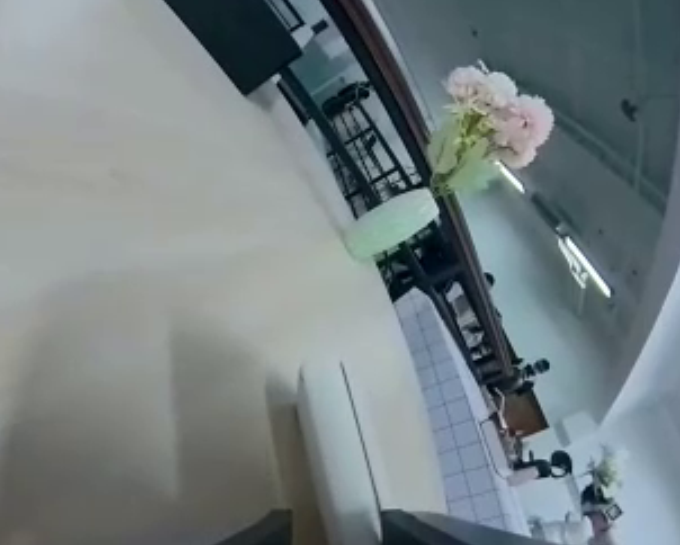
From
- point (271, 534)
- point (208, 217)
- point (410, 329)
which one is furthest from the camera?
point (410, 329)

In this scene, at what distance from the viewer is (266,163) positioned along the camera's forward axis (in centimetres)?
32.8

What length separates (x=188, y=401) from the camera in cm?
11.1

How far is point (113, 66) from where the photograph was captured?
17.3 centimetres

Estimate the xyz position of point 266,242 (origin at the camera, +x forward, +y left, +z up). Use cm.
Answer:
(24.2, 5.2, 2.2)

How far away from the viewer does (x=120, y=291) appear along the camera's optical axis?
0.110m

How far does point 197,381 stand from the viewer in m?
0.120

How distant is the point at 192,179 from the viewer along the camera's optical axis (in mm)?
194

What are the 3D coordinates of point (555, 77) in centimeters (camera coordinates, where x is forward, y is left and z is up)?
(367.5, -259.0, 250.5)

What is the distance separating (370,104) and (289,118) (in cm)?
561.4

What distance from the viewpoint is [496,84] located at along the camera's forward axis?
0.356 m

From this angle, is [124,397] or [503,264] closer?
[124,397]

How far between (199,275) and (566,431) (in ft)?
17.867

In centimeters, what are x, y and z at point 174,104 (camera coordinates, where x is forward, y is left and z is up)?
(21.8, 11.1, 11.9)

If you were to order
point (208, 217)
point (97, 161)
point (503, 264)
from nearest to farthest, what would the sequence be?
point (97, 161)
point (208, 217)
point (503, 264)

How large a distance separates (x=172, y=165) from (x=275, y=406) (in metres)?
0.143

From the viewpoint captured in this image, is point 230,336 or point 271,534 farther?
point 230,336

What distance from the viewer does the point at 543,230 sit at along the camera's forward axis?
209.56 inches

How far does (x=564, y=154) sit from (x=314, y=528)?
18.011 ft

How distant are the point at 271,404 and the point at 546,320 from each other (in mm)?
5730

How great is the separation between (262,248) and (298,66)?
5.850m

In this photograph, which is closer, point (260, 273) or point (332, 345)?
point (260, 273)

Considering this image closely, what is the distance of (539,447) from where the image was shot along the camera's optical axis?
3979 millimetres
